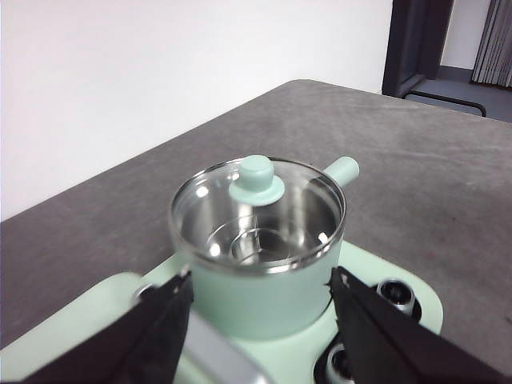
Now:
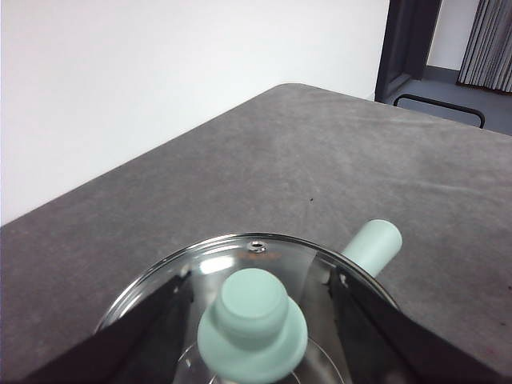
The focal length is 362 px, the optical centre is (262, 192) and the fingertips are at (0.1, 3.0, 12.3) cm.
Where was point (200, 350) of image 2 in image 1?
[229, 194]
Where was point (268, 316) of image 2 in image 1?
[263, 170]
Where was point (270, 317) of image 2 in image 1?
[264, 170]
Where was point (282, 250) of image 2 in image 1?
[278, 167]
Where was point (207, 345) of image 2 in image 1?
[233, 191]
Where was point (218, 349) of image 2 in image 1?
[238, 192]
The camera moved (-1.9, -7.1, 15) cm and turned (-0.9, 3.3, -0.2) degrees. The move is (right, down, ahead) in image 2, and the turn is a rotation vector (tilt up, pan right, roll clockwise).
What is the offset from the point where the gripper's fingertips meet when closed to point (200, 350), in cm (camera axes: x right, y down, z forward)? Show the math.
In image 1: (229, 194)
Lens distortion: small
Corrected for the turn = (229, 194) rotated by (0.9, -3.3, 0.2) degrees = (208, 188)
Disparity in y = 188 - 350 = -162 px
Pixels from centre = 188 - 192 = -4 px
Depth = (focal length * move down - pixels from centre * move ahead) / disparity = (362 * (-7.1) - (-4) * 15) / (-162) = (-2570.2 - (-60)) / (-162) = -2510.2 / (-162) = 15.5 cm
Right of the camera = (x - centre x) * depth / focal length = (200 - 262) * 15.5 / 362 = -2.7 cm
Down from the camera = (y - centre y) * depth / focal length = (350 - 192) * 15.5 / 362 = 6.8 cm
Offset = (right, down, depth) - fingertips = (-2.7, 6.8, 15.5) - (0.1, 3.0, 12.3) = (-2.8, 3.8, 3.2) cm
Would closing now pinch that exact spot? no
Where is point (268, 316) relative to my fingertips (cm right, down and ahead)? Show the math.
In image 1: (263, 170)
Lens distortion: small
Corrected for the turn = (263, 170) rotated by (0.9, -3.3, 0.2) degrees = (242, 164)
Disparity in y = 164 - 316 = -152 px
Pixels from centre = 164 - 192 = -28 px
Depth = (focal length * move down - pixels from centre * move ahead) / disparity = (362 * (-7.1) - (-28) * 15) / (-152) = (-2570.2 - (-420)) / (-152) = -2150.2 / (-152) = 14.1 cm
Right of the camera = (x - centre x) * depth / focal length = (268 - 262) * 14.1 / 362 = 0.2 cm
Down from the camera = (y - centre y) * depth / focal length = (316 - 192) * 14.1 / 362 = 4.8 cm
Offset = (right, down, depth) - fingertips = (0.2, 4.8, 14.1) - (0.1, 3.0, 12.3) = (0.1, 1.8, 1.8) cm
Would closing now pinch that exact spot? no
